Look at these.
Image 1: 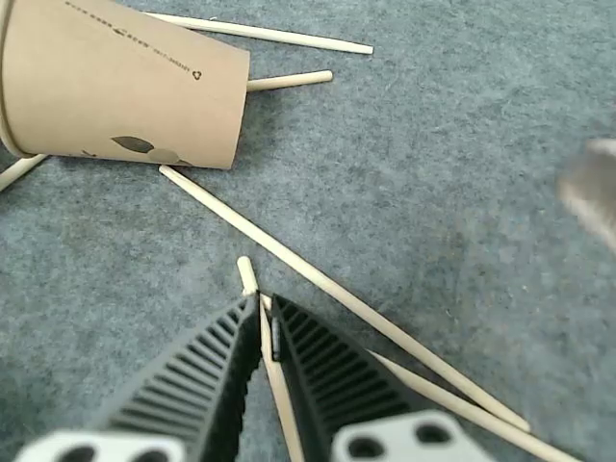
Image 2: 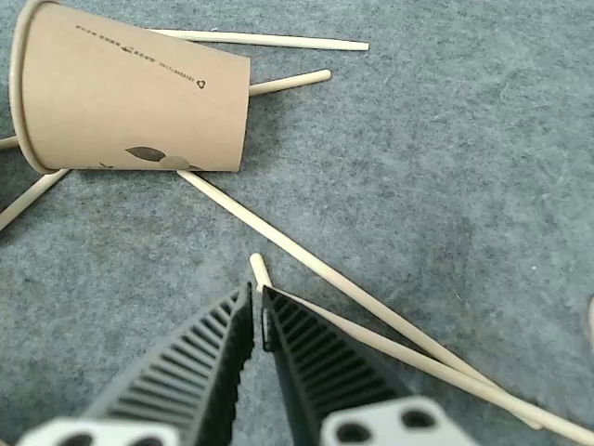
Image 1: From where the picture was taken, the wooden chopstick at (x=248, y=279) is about 154 mm away.
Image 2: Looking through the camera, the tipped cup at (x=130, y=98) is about 143 mm away.
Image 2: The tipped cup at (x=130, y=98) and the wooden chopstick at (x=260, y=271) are 78 mm apart.
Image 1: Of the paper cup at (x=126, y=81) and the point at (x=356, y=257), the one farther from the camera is the point at (x=356, y=257).
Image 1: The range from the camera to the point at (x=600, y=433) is 157 mm.
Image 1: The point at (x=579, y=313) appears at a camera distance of 169 mm.
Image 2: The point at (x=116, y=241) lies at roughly 168 mm from the camera.
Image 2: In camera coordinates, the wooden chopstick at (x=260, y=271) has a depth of 165 mm.
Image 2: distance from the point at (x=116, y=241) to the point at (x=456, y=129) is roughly 155 mm
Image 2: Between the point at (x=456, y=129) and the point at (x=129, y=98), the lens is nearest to the point at (x=129, y=98).
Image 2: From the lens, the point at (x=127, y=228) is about 169 mm away.
